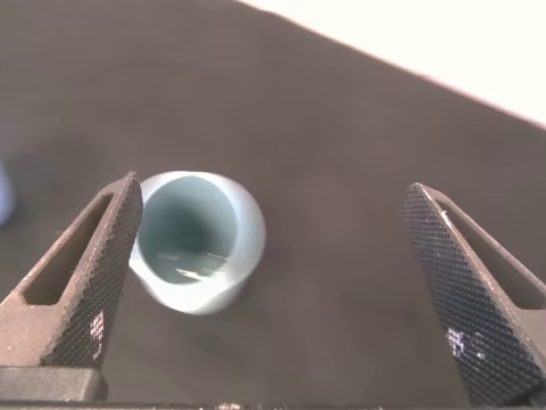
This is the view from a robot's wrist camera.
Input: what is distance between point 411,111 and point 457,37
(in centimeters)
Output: 8
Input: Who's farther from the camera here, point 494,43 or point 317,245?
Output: point 494,43
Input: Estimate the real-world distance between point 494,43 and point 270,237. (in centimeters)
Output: 30
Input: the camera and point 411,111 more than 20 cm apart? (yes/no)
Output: Yes.
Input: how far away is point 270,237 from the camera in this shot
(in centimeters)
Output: 32
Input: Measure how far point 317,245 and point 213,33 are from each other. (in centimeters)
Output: 26
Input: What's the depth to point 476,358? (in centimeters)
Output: 9
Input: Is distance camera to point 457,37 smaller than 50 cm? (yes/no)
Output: Yes.
